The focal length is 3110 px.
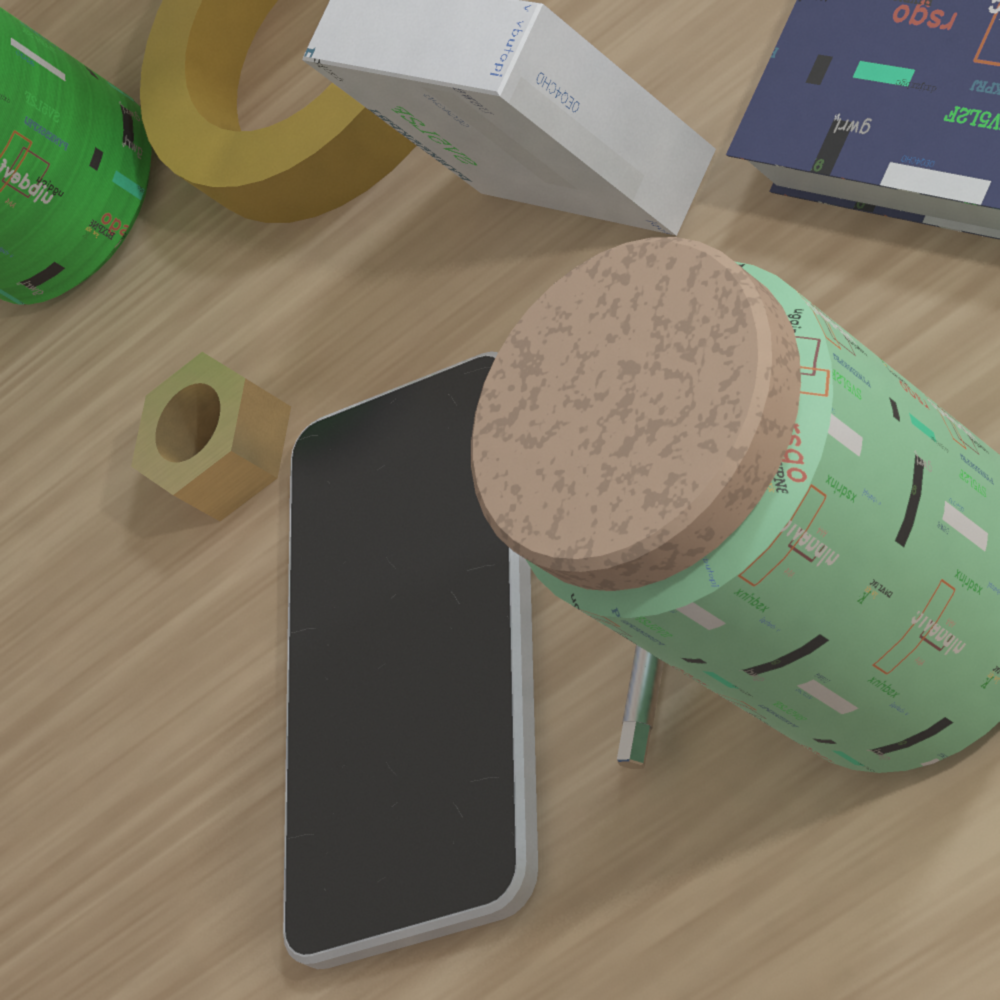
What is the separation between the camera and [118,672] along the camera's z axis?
88.5 cm

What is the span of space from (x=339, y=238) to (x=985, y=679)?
28.9 cm

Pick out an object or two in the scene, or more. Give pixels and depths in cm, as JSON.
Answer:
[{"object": "nut", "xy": [231, 446], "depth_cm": 86.2}, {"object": "jar", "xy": [750, 501], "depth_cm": 61.6}]

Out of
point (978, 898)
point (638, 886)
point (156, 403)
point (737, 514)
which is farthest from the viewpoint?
point (156, 403)

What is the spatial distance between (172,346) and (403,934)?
228mm

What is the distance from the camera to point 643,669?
75.1 centimetres

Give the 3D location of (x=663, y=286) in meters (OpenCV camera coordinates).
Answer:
(0.034, -0.044, 0.637)

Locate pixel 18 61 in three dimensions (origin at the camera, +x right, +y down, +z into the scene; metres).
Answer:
(-0.142, -0.129, 0.916)

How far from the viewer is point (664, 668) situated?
765mm

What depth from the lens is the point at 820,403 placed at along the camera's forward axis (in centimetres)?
62.4

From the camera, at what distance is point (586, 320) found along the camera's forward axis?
0.647m

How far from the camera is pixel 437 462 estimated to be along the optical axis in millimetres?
828

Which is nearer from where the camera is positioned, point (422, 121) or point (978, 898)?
point (978, 898)

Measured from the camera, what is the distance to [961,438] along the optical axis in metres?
0.677

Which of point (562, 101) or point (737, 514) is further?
point (562, 101)

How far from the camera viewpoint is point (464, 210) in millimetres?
872

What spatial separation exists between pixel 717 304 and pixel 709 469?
1.45 inches

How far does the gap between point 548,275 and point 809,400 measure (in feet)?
0.744
